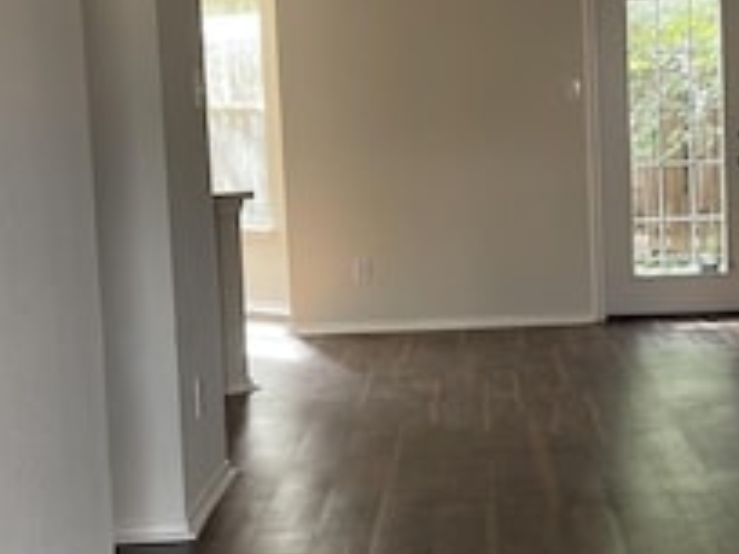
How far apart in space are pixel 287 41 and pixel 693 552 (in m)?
4.93

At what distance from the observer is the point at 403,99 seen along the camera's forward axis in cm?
825

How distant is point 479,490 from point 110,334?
3.99 feet

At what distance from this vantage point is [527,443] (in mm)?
5308

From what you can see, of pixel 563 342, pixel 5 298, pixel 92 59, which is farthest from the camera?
pixel 563 342

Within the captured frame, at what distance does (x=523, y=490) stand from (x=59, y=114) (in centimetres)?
208

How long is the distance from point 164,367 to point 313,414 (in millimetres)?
1842

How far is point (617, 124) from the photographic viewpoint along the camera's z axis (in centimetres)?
826

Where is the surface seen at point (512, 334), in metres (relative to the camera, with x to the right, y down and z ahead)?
(0.76, 0.31, 7.95)

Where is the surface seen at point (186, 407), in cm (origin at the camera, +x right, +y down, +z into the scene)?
(-51, 37, 443)

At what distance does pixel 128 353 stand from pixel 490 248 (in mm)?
4258

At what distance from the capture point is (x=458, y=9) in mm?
8181

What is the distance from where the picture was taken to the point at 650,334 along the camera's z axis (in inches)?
304

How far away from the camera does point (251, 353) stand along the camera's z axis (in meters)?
7.78

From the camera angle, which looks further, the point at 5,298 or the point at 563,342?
the point at 563,342

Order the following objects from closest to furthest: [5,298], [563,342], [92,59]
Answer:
[5,298] → [92,59] → [563,342]

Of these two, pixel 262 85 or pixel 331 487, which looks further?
pixel 262 85

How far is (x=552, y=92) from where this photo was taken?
8.21 meters

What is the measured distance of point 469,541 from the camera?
13.6 feet

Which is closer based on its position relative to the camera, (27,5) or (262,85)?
(27,5)

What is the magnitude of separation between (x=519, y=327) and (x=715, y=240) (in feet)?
4.10

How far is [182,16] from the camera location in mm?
4623

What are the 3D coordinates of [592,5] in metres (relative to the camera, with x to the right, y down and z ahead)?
(1.21, -1.48, 8.15)
